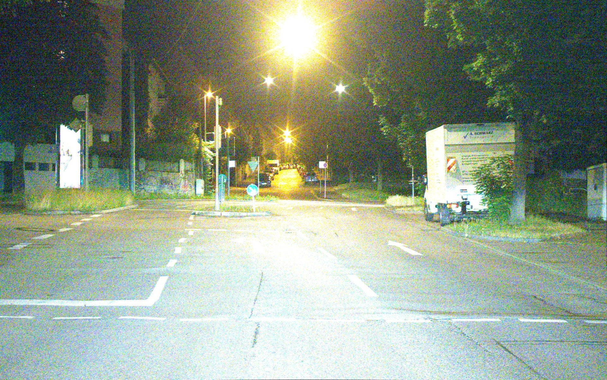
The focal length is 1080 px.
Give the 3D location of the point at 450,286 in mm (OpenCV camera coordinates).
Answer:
(2125, 1419, 15422)

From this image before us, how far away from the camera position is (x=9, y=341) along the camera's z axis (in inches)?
391

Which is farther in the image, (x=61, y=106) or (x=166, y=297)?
(x=61, y=106)

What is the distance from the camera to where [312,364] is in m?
8.86

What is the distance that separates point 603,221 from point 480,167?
4.14 metres

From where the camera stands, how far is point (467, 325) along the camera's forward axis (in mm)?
11198

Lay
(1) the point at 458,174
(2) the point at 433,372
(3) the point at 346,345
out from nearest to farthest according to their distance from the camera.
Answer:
(2) the point at 433,372
(3) the point at 346,345
(1) the point at 458,174

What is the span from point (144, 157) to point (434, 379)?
6164cm

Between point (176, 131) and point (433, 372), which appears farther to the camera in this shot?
point (176, 131)

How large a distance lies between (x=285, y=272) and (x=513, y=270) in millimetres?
3926

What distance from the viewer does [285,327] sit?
10.9 metres

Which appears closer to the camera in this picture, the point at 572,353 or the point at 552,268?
the point at 572,353

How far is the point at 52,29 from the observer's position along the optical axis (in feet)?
163

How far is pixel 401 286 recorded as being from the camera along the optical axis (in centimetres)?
1537

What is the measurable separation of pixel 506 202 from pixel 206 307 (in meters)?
17.8

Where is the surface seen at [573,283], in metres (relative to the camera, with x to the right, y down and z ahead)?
(4.06, 1.44, 16.20)

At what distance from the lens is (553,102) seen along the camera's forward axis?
26842 mm

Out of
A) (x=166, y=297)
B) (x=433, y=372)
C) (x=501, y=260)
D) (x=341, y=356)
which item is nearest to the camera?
(x=433, y=372)

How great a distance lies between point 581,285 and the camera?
15.7 metres

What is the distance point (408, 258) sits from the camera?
20.4 m

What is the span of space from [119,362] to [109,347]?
28.9 inches

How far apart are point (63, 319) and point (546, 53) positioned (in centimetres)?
1741

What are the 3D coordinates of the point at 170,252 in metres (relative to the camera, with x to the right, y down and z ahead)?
(-2.51, 1.26, 20.74)
